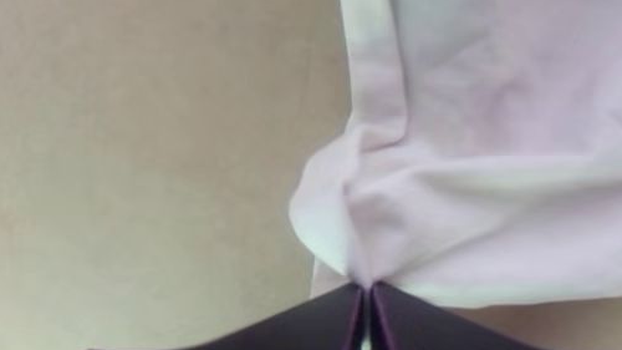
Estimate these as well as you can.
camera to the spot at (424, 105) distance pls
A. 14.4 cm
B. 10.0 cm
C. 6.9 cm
A.
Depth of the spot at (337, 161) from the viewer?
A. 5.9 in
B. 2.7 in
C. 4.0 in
A.
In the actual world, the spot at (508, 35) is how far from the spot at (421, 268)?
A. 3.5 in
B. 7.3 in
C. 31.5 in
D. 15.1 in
A.
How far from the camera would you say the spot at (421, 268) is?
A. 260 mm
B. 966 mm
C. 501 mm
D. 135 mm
D.
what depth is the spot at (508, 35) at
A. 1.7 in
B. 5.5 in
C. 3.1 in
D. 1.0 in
B.
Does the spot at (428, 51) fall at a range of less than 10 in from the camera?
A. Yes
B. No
A.
